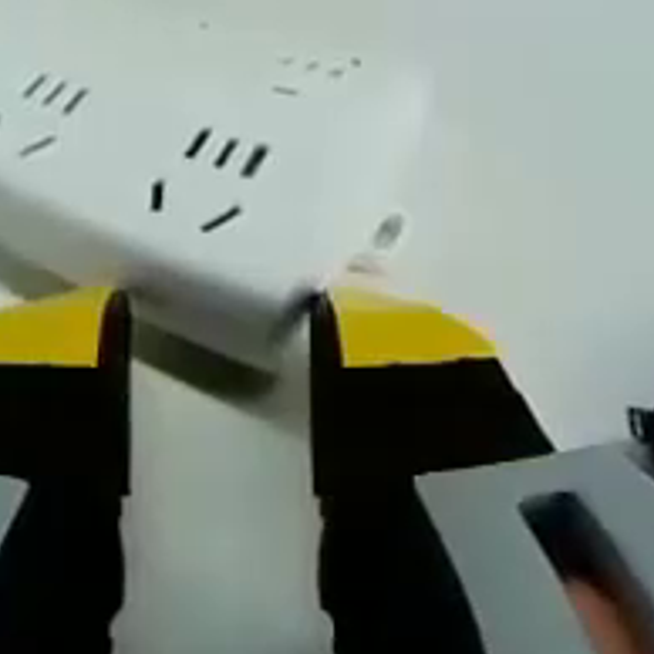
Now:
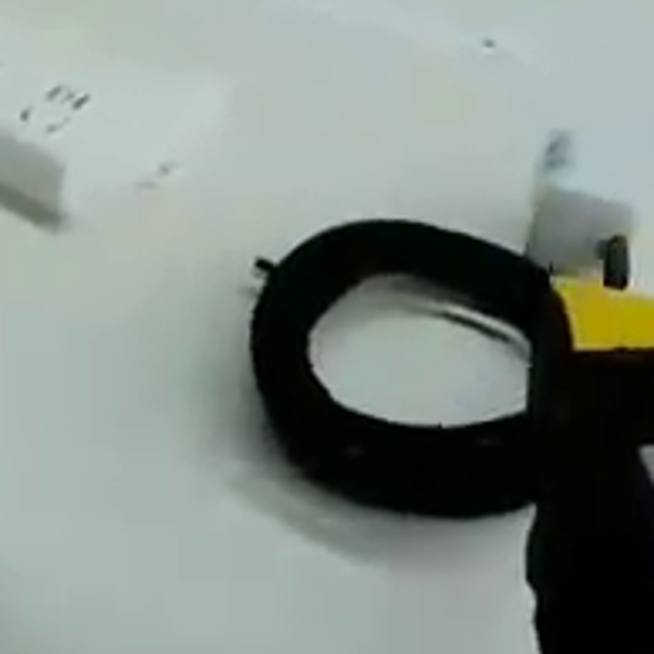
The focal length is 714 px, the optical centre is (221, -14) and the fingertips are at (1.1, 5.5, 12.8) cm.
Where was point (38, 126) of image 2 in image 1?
[188, 216]
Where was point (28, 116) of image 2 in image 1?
[164, 195]
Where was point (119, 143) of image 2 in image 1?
[317, 215]
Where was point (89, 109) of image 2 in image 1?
[268, 170]
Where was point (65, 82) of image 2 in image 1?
[209, 123]
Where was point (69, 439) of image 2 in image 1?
out of view
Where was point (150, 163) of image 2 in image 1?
[365, 231]
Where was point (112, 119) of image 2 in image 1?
[301, 175]
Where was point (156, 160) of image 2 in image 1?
[373, 221]
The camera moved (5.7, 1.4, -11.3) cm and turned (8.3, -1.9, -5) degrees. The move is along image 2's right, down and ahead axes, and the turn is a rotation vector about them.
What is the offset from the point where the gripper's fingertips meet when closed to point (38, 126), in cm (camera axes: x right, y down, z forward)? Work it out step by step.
In image 1: (188, 216)
Lens distortion: small
Without the rotation = (188, 216) rotated by (-8.3, 1.9, 5) degrees = (185, 333)
Parallax in y = 333 - 126 = 207 px
Pixels from centre = 333 - (-14) = 347 px
Depth = (focal length * move down - pixels from centre * move ahead) / parallax = (714 * 1.4 - 347 * (-11.3)) / 207 = (999.6 - (-3921.1)) / 207 = 4920.7 / 207 = 23.8 cm
Right of the camera: about -6.3 cm
Down from the camera: about 4.9 cm
Offset = (right, down, depth) - fingertips = (-6.3, 4.9, 23.8) - (1.1, 5.5, 12.8) = (-7.4, -0.6, 11.0) cm
Is that point where the fingertips would close? no
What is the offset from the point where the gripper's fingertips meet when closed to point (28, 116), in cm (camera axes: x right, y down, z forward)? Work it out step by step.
In image 1: (164, 195)
Lens distortion: small
Without the rotation = (164, 195) rotated by (-8.3, 1.9, 5) degrees = (162, 307)
Parallax in y = 307 - 116 = 191 px
Pixels from centre = 307 - (-14) = 321 px
Depth = (focal length * move down - pixels from centre * move ahead) / parallax = (714 * 1.4 - 321 * (-11.3)) / 191 = (999.6 - (-3627.3)) / 191 = 4626.9 / 191 = 24.2 cm
Right of the camera: about -6.8 cm
Down from the camera: about 4.6 cm
Offset = (right, down, depth) - fingertips = (-6.8, 4.6, 24.2) - (1.1, 5.5, 12.8) = (-7.9, -0.9, 11.4) cm
Is that point where the fingertips would close? no
